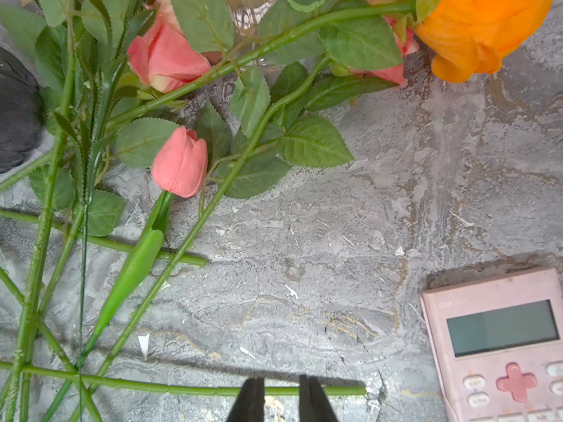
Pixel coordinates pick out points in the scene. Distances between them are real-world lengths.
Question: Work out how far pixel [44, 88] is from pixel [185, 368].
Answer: around 0.24 metres

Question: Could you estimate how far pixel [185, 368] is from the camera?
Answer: around 0.23 metres

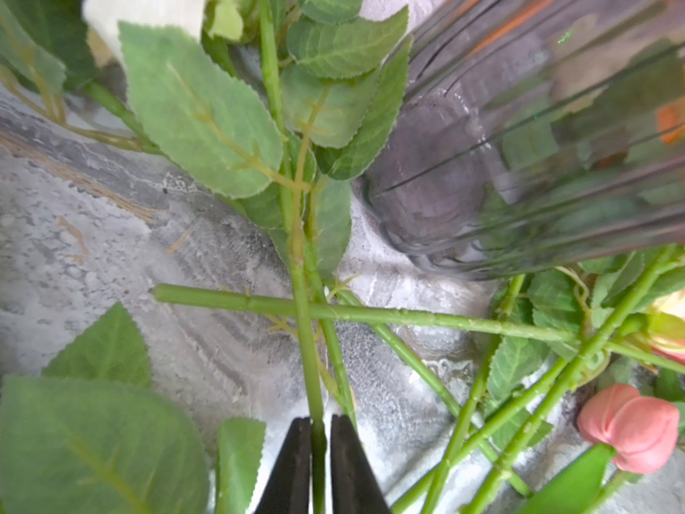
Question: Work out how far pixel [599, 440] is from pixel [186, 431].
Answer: around 0.22 metres

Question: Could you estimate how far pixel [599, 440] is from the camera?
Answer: around 0.18 metres

